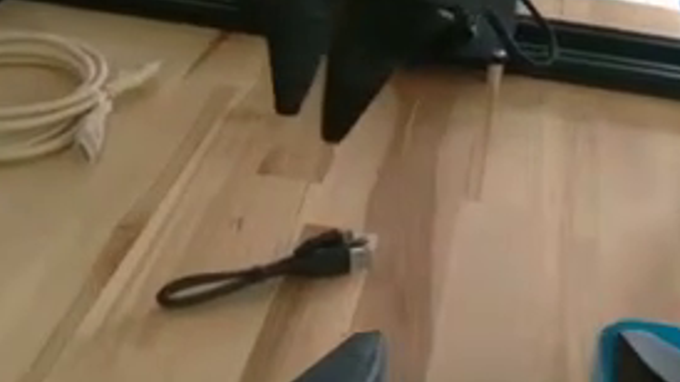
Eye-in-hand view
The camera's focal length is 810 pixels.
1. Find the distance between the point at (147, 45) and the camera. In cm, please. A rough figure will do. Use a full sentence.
Seen from the camera, the point at (147, 45) lies at a depth of 66 centimetres.
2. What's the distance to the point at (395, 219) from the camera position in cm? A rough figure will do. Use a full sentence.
As far as I can tell, the point at (395, 219) is 50 centimetres from the camera.
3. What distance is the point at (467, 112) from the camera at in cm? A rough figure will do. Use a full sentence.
The estimated depth of the point at (467, 112) from the camera is 59 centimetres.
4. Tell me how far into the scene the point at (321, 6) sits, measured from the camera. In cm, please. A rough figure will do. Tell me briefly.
The point at (321, 6) is at a depth of 41 centimetres.
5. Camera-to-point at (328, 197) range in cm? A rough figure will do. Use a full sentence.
From the lens, the point at (328, 197) is about 51 centimetres away.
